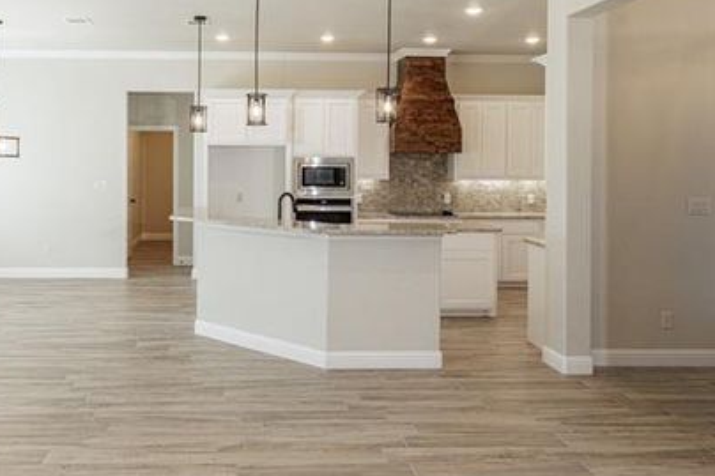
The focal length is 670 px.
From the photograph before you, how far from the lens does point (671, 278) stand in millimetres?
5553

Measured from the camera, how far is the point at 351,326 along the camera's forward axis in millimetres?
5185

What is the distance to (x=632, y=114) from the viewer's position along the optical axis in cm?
529

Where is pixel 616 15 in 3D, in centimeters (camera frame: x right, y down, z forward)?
(188, -168, 517)

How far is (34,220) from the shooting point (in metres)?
8.24

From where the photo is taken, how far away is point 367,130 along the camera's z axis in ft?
26.8

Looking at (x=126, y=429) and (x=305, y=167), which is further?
(x=305, y=167)

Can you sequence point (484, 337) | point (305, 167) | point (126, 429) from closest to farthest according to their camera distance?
point (126, 429) < point (484, 337) < point (305, 167)

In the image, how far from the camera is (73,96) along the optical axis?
8.18 meters

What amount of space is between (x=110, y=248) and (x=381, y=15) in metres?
4.63

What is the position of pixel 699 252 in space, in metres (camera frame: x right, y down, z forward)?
(2.54, 0.07, 5.55)

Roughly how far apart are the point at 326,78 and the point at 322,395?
5125 mm

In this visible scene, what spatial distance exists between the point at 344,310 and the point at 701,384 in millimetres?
2523

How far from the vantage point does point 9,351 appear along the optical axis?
520 cm

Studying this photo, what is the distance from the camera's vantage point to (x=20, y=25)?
6.47 m

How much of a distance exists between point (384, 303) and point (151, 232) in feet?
26.7

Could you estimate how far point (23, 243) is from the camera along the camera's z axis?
27.1ft

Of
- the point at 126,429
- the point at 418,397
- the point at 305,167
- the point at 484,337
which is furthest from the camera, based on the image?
the point at 305,167

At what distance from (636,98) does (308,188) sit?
379 centimetres

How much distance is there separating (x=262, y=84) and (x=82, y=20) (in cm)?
267

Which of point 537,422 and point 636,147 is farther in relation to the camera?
point 636,147

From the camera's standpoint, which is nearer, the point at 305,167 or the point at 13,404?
the point at 13,404

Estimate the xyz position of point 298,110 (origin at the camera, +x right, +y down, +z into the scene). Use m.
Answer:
(-0.76, -1.56, 7.98)
